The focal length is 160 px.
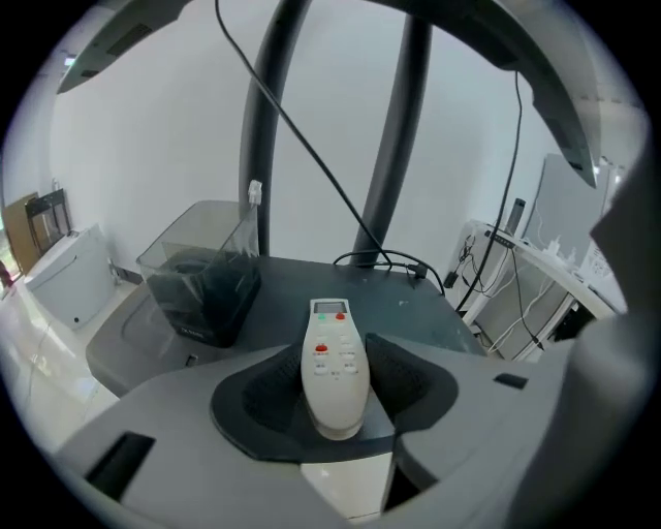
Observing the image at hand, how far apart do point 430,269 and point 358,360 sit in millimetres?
244

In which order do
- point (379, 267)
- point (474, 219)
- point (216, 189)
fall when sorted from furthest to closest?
point (474, 219) → point (216, 189) → point (379, 267)

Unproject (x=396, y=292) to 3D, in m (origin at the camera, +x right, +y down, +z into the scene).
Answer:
(0.098, 0.047, 0.223)

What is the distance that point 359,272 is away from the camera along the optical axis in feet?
0.833

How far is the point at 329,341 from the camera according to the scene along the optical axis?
97 mm

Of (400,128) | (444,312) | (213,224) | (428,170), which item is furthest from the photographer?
(428,170)

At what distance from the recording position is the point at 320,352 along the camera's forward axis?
88 mm

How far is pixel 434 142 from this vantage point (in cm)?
45.8

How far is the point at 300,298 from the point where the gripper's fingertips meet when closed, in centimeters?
8.9

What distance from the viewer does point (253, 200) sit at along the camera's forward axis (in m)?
0.137

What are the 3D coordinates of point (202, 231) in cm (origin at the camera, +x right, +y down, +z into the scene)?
(-11.4, -2.7, 11.4)

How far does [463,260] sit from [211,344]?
3.544 ft

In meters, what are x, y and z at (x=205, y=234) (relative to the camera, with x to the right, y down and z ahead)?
(-0.110, -0.025, 0.113)

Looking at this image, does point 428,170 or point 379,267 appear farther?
point 428,170

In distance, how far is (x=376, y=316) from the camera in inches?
7.07

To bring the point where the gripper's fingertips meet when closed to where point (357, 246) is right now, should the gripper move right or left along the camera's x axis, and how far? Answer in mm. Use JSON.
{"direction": "right", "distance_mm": 38}

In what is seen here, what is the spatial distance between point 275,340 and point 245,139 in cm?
25.2

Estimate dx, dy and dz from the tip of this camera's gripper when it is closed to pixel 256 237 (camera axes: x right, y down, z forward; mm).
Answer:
(-88, -80, 46)

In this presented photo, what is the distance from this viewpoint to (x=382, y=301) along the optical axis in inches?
8.06

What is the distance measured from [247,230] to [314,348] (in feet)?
0.380

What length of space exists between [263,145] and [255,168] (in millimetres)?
36

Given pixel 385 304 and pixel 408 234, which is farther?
pixel 408 234

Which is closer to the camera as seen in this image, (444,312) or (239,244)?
(239,244)

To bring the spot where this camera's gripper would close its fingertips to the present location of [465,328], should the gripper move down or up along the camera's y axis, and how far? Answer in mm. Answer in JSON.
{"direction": "down", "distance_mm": 43}

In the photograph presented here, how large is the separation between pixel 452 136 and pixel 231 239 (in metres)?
0.841

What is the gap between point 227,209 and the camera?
13.6 centimetres

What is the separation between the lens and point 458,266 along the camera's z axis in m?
0.775
